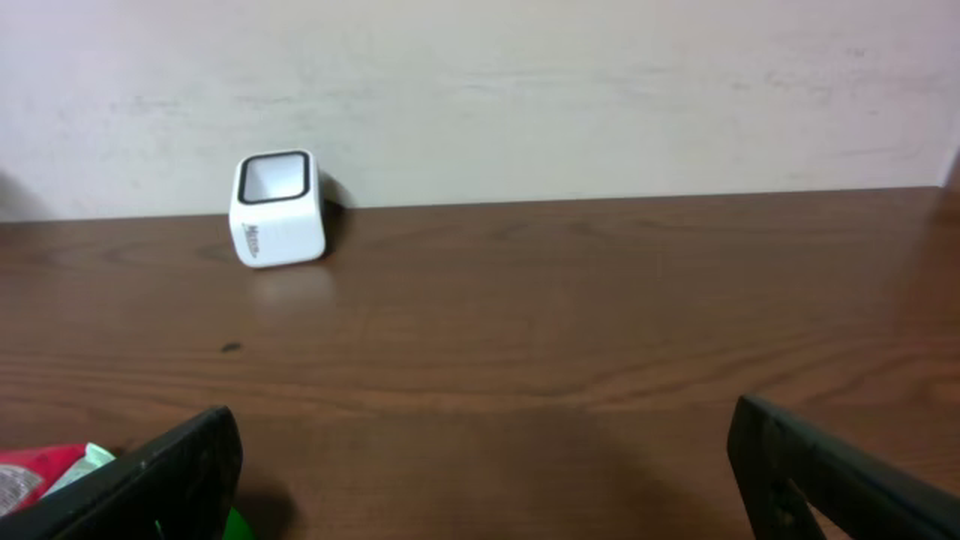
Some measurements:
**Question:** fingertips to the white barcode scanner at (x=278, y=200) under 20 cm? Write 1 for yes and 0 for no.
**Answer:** 0

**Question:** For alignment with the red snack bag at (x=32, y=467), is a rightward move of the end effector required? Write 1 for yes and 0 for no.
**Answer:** 0

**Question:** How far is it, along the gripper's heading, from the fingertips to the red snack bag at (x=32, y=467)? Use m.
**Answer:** 0.119 m

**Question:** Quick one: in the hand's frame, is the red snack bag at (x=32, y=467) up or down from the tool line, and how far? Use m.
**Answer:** 0.135 m down

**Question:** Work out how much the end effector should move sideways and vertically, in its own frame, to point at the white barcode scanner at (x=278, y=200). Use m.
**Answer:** 0.199 m to the left, 0.067 m down

